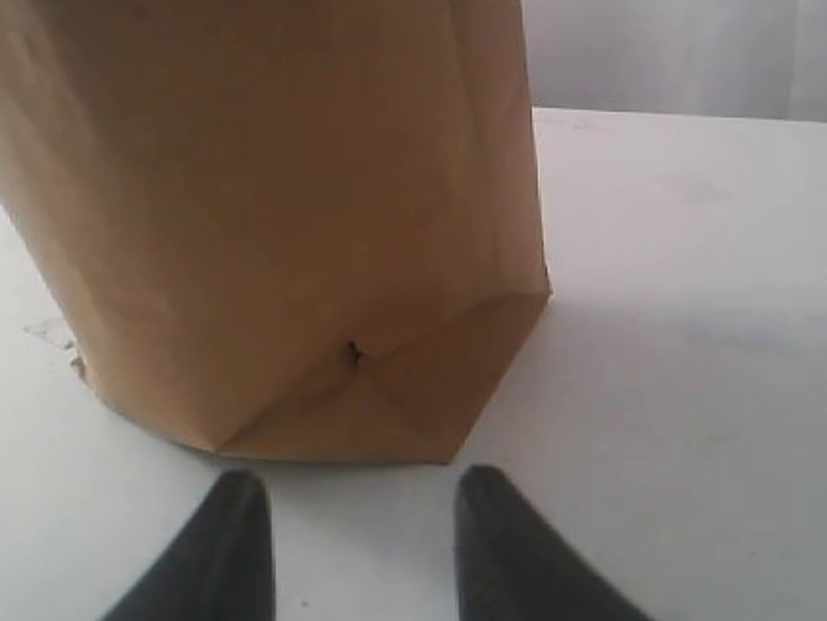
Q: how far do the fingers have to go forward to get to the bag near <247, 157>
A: about 19.7 centimeters
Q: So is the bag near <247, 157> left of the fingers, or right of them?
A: left
